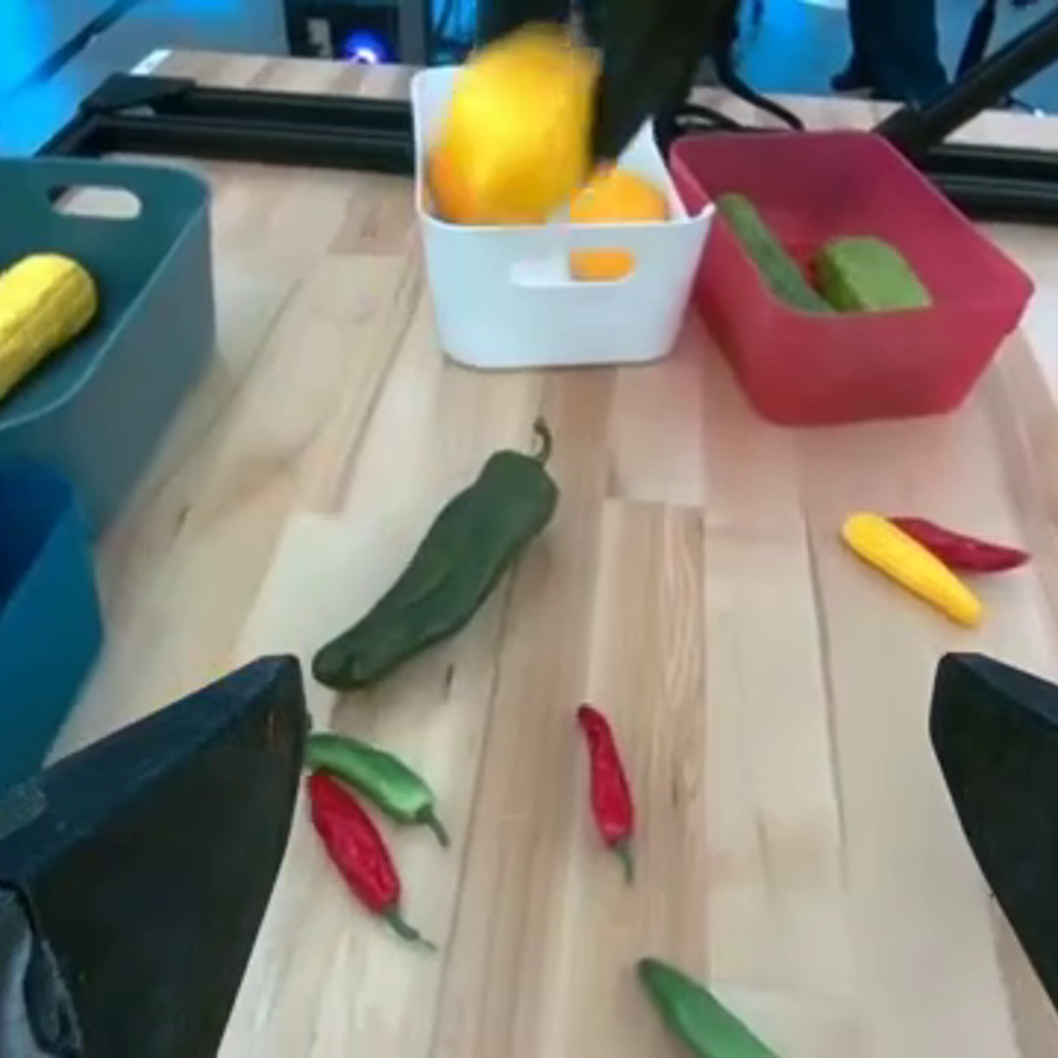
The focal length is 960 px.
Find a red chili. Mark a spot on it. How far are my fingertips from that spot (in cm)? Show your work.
Where the fingertips would meet: at (621, 706), depth ≈ 11.0 cm
Red chili: at (342, 824), depth ≈ 29.6 cm
Forward = object depth − fingertip depth = 29.6 − 11.0 = 18.6 cm
Right of the fingertips ≈ -6.9 cm
Down from the fingertips ≈ 7.0 cm
Distance = √(forward² + right² + down²) = √(18.6² + (-6.9)² + 7.0²) = 21.0 cm
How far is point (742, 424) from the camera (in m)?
0.458
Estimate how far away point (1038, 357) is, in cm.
50.7
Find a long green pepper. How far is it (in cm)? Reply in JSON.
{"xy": [362, 765], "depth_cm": 31.1}
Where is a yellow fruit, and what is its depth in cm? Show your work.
Position in the image: (506, 166)
Edge pixels: (445, 119), (588, 130)
Size in the image = √((588 − 445)² + (130 − 119)²) = 143 px
Real size ≈ 4.3 cm
Depth = focal length × real size / size in the image = 960 × 4.3 / 143 = 28.9 cm
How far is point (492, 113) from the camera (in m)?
0.278
